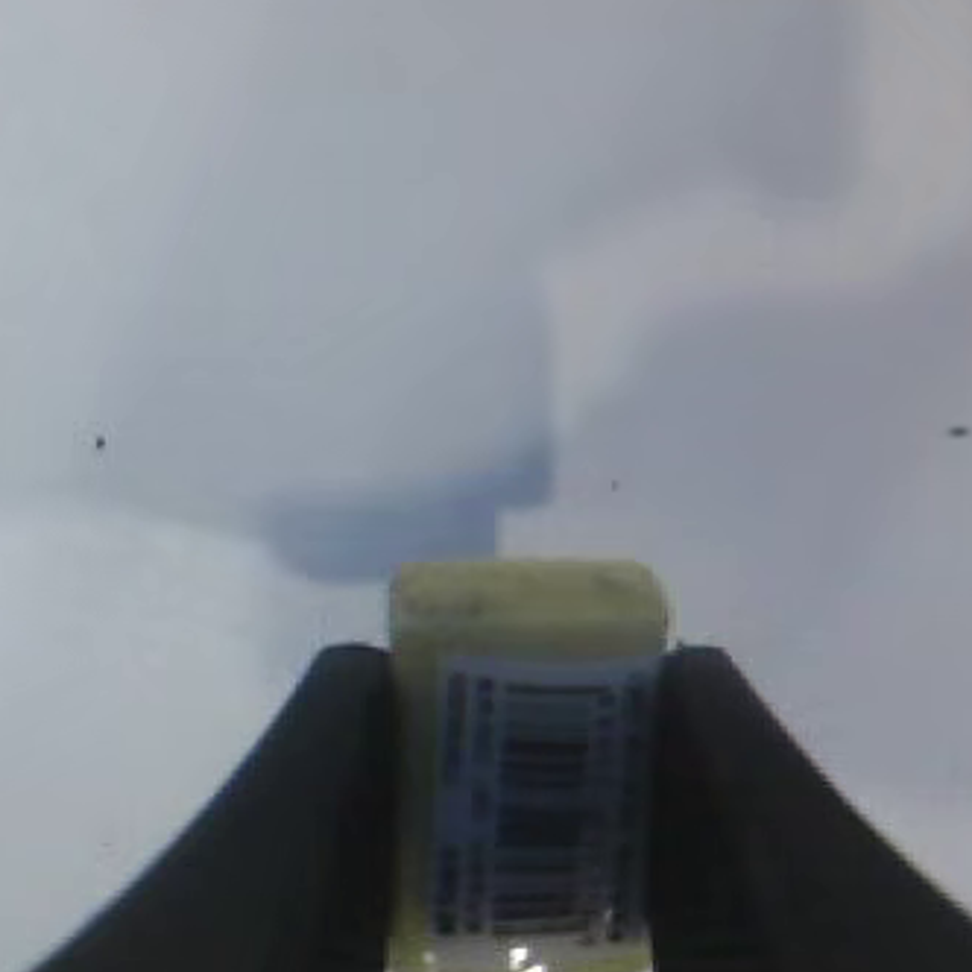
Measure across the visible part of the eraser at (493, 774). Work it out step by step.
Real size ≈ 1.9 cm
Edge pixels: (402, 774), (651, 774)
Size in the image = 651 - 402 = 249 px
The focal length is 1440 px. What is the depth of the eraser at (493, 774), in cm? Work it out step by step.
Depth = focal length · real size / size in the image = 1440 · 1.9 / 249 = 11.0 cm
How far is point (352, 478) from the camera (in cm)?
15.3
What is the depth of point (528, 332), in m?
0.15
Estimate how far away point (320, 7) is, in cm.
14.3
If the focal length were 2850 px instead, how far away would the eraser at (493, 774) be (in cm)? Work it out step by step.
Depth = focal length · real size / size in the image = 2850 · 1.9 / 249 = 21.7 cm
